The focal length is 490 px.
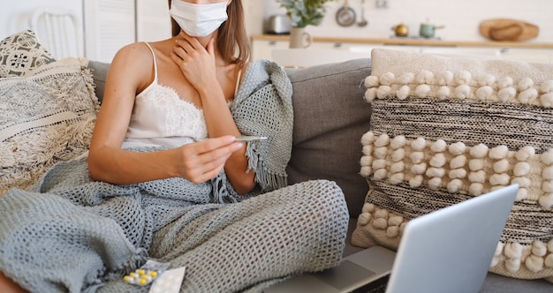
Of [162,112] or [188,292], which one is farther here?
[162,112]

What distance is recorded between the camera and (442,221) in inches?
23.0

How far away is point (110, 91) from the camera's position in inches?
44.3

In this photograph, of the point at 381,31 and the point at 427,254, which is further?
the point at 381,31

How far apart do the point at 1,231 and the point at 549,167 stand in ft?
3.08

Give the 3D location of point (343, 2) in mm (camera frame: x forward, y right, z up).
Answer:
(4445, 610, 1322)

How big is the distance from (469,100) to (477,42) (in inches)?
130

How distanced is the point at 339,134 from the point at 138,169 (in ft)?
1.70

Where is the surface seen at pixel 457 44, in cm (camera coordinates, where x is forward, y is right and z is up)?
(391, 146, 82)

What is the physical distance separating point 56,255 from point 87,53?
2273 mm

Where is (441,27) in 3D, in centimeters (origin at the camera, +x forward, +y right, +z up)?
(423, 143, 103)

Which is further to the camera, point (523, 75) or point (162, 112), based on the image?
point (162, 112)

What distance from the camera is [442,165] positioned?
96 centimetres

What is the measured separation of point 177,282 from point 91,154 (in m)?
0.41

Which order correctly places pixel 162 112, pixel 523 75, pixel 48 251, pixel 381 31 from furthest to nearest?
pixel 381 31, pixel 162 112, pixel 523 75, pixel 48 251

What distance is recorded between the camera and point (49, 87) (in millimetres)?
1326

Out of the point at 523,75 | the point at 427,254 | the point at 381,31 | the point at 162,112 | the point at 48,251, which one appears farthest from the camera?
the point at 381,31

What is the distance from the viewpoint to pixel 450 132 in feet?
3.18

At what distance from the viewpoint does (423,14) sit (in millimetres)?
4352

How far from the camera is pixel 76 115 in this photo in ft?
4.42

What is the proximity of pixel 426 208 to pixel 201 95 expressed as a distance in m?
0.60

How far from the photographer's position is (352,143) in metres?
1.24

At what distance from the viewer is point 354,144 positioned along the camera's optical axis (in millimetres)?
1234
